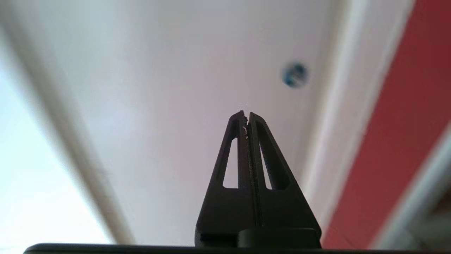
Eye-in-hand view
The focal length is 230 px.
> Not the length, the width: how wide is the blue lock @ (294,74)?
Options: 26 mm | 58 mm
58 mm
